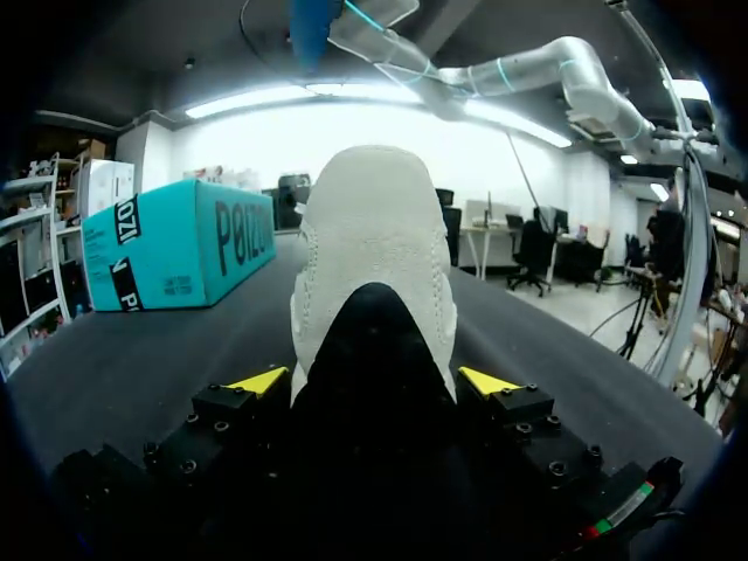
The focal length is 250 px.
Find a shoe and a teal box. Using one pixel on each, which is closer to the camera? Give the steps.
Shoe: at (372, 224), depth ≈ 10.3 cm
Teal box: at (178, 244), depth ≈ 22.3 cm
Compare the depths: 10.3 < 22.3
Closer: shoe
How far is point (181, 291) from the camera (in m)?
0.24
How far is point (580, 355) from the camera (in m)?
0.14
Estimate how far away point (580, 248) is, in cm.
297.1
